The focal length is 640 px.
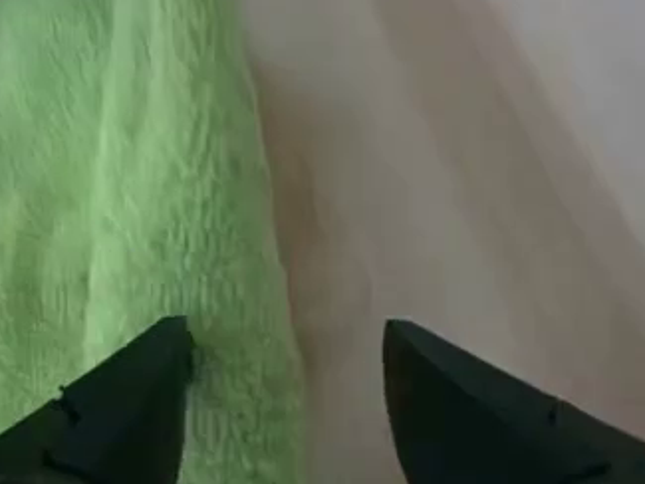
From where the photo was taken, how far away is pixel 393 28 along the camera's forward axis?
0.185m

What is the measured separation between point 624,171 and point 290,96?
0.084 meters

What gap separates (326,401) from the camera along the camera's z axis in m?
0.146

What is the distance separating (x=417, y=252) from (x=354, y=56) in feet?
0.201

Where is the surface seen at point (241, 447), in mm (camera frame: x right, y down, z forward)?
(-14, 35, 110)

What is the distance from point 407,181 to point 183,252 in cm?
7.2

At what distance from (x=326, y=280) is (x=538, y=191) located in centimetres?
5.4

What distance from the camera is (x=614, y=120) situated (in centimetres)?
16.6

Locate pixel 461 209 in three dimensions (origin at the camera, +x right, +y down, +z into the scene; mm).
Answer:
(33, -8, 161)

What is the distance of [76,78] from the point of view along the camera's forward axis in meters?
0.173

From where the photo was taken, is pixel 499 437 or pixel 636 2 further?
pixel 636 2

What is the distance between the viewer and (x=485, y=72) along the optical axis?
17.6cm

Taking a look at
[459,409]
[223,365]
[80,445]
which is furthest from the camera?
[223,365]

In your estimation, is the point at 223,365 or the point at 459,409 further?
the point at 223,365

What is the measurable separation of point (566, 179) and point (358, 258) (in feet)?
0.172

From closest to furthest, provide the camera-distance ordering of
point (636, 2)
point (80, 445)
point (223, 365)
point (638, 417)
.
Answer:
point (80, 445) < point (223, 365) < point (638, 417) < point (636, 2)

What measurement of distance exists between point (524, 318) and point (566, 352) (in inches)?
0.42

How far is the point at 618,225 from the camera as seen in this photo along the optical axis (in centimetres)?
15.6

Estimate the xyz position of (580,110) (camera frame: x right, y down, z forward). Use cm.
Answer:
(6.2, -3.3, 16.8)

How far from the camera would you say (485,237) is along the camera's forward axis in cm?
15.8

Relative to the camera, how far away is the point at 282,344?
0.380 ft

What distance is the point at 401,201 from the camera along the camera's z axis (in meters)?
0.163

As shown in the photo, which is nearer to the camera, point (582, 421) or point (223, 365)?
point (582, 421)
